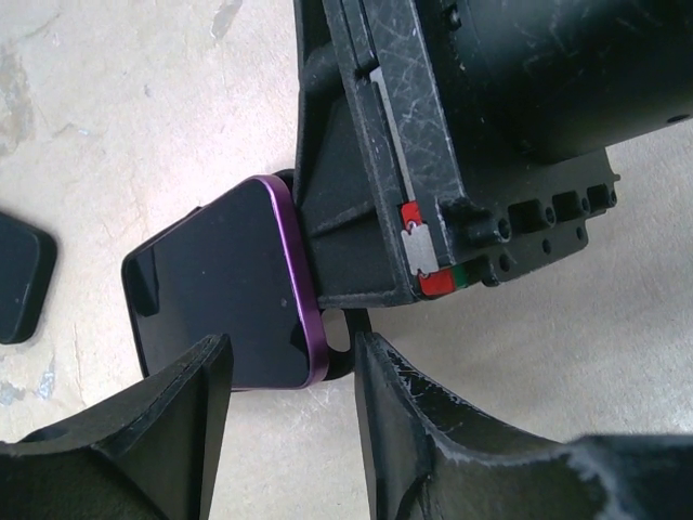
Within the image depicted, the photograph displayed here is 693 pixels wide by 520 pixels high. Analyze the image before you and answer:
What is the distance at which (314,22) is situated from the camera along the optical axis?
0.12 m

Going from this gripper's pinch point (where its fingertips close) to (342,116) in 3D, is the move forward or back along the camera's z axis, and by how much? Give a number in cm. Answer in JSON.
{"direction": "back", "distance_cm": 2.4}

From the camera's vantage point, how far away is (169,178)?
0.26 meters

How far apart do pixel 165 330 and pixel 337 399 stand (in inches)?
3.33

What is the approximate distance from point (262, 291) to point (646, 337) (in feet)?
0.47

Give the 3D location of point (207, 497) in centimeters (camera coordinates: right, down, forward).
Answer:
(-3.5, 5.9, 11.3)

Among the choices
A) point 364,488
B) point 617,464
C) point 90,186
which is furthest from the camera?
point 90,186

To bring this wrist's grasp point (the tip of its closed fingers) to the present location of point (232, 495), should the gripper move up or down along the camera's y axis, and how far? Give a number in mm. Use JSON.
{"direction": "down", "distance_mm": 93}

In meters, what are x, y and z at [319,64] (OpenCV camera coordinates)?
(-0.007, -0.049, 0.116)

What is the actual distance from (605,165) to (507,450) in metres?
0.11

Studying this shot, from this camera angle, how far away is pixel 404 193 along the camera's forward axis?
98 millimetres

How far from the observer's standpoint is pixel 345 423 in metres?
0.21

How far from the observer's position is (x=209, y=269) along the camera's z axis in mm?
170

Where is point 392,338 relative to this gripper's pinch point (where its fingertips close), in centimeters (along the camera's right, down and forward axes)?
(3.7, 0.9, 6.4)

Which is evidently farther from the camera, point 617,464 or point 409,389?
point 409,389

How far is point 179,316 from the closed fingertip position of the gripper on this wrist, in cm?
7.0

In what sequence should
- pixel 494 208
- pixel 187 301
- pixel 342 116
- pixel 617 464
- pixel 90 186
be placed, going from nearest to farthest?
pixel 617 464, pixel 494 208, pixel 342 116, pixel 187 301, pixel 90 186

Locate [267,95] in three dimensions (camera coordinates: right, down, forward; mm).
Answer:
(-41, -85, 241)

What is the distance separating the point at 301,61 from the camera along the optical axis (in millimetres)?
119

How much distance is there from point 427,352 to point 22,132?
0.30 meters

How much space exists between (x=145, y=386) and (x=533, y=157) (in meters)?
0.09

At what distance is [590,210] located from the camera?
0.400 feet

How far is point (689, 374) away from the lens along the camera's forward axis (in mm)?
175

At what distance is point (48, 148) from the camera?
292 millimetres

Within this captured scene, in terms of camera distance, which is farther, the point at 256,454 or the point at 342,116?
the point at 256,454

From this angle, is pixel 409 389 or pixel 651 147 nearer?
pixel 409 389

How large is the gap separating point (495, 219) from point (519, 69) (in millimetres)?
26
